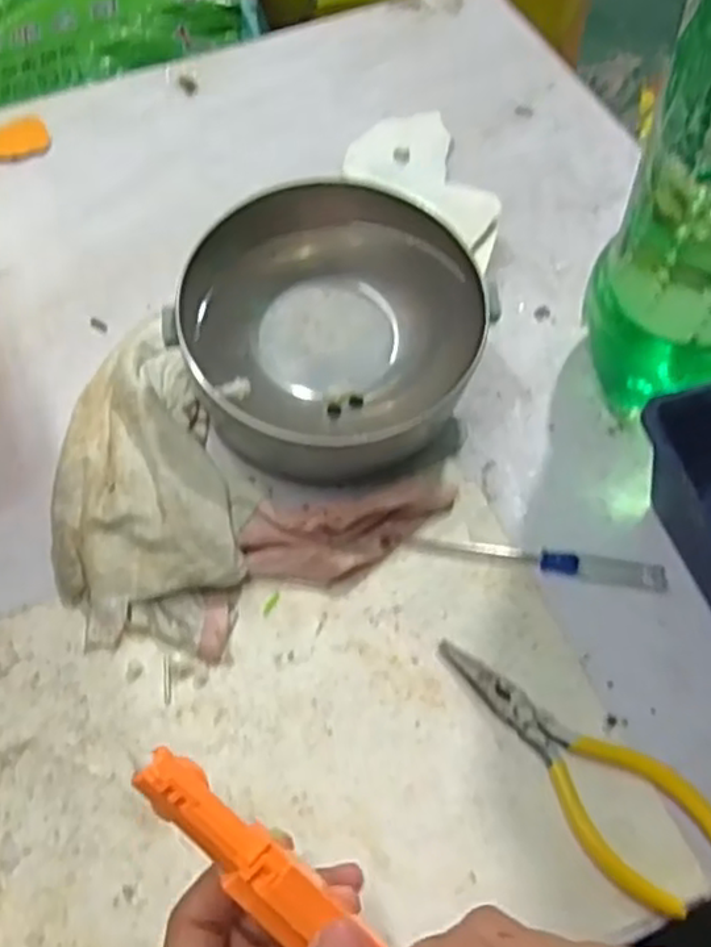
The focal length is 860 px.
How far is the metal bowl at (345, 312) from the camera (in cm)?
42.2
